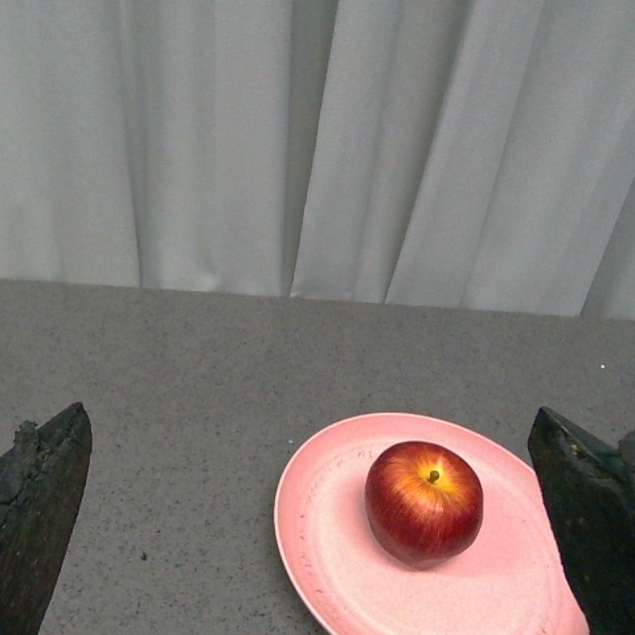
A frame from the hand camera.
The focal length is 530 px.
- Which vertical edge of the picture, right or left, is nearest to the plate at (506, 588)?
= right
- Scanning the camera image from right to left, does the apple show up earlier than the gripper?
= yes
- Suppose a hand presses on the camera-view right side of the apple and shoves it sideways; will the apple go toward the gripper or away from the gripper?
= toward the gripper
